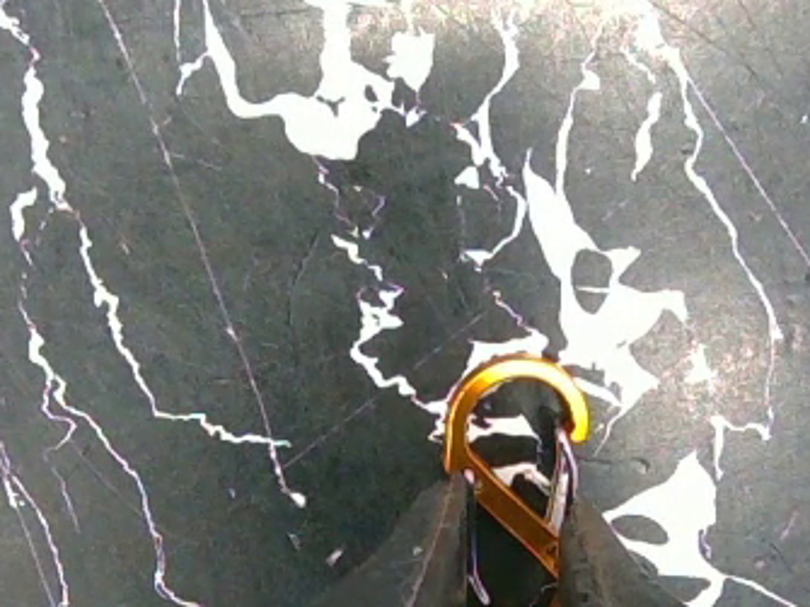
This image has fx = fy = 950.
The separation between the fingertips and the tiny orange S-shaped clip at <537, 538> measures 0.3 in.
